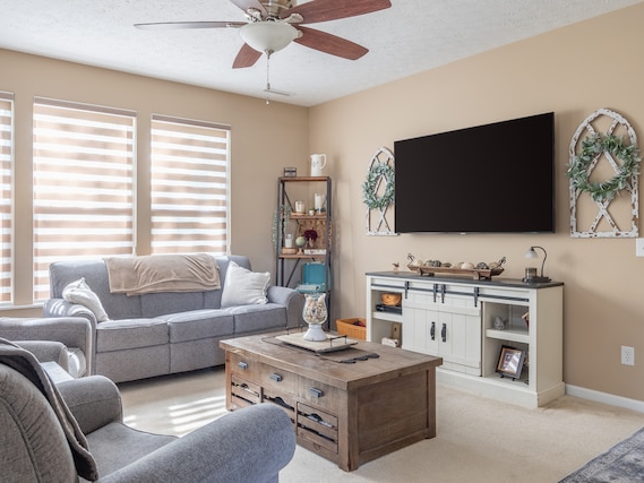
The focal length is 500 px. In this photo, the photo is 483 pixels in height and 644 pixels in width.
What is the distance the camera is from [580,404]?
350 centimetres

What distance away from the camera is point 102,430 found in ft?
5.74

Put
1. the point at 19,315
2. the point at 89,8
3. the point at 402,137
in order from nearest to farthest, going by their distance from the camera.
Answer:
the point at 89,8, the point at 19,315, the point at 402,137

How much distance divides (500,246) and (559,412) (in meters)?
1.37

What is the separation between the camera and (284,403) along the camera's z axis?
2.86 m

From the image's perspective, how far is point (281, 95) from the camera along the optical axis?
560cm

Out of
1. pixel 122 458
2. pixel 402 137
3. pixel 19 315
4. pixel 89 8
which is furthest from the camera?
pixel 402 137

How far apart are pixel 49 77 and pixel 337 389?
3.76 meters

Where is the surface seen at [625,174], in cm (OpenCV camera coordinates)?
(202, -44, 336)

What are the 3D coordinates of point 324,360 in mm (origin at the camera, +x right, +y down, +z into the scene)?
(12, 656, 2755)

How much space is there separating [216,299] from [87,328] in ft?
5.96

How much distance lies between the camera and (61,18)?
11.6ft

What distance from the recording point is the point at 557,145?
12.4ft

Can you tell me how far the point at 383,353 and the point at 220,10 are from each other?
252 centimetres

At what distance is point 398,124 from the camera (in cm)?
502

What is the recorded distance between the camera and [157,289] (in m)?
4.44

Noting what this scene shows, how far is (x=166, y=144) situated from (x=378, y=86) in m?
2.26

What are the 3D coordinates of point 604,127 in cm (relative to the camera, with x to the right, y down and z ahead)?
(198, -80, 353)

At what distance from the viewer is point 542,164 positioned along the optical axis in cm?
374

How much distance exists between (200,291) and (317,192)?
80.5 inches

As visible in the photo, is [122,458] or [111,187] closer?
[122,458]

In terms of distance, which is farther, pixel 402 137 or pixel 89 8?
pixel 402 137

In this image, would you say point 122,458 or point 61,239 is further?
point 61,239
